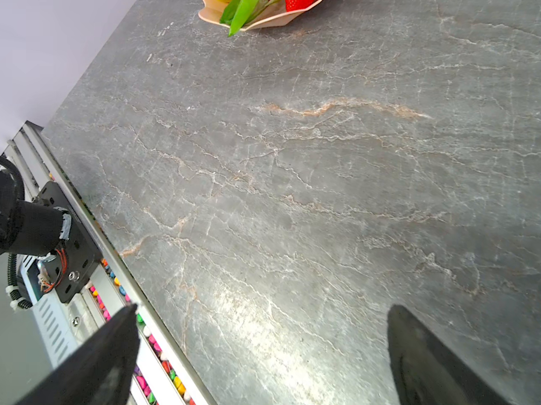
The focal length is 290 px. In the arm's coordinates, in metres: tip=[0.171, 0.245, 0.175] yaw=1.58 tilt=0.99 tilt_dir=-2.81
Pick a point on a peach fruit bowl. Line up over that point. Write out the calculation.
Peach fruit bowl: at (275, 17)
Going straight down, the gripper lands at: (346, 313)
Error right in the image: about -0.023 m
Error up in the image: about 0.254 m
Image right, in the arm's axes = (cos(yaw), sin(yaw)) = (cos(1.58), sin(1.58)) = (-0.009, 1.000)
Image up, in the arm's axes = (-sin(yaw), cos(yaw)) = (-1.000, -0.009)
Move = error right * image right + error up * image up = -0.023 * (-0.009, 1.000) + 0.254 * (-1.000, -0.009) = (-0.254, -0.025) m
New position = tip + move = (0.171, 0.245) + (-0.254, -0.025) = (-0.083, 0.220) m
Length of the move = sqrt((-0.254)^2 + (-0.025)^2) = 0.255 m
Already lined up (within 0.02 m)? 0.255 >= 0.02, so no
